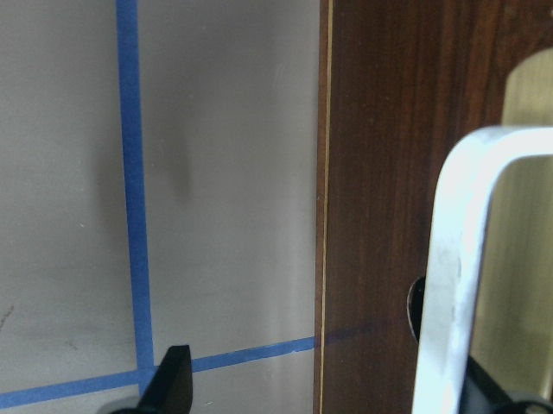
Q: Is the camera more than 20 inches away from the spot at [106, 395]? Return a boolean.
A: false
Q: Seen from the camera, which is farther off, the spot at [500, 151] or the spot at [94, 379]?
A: the spot at [94, 379]
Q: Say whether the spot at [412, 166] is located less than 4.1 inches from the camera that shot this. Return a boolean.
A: false
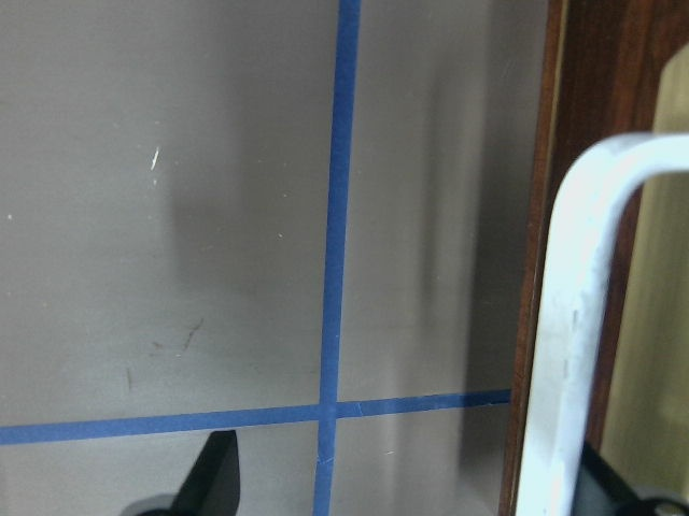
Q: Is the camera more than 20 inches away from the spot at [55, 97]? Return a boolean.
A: false
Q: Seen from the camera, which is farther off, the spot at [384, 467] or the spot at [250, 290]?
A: the spot at [384, 467]
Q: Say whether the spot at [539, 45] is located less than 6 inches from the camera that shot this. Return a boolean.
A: false
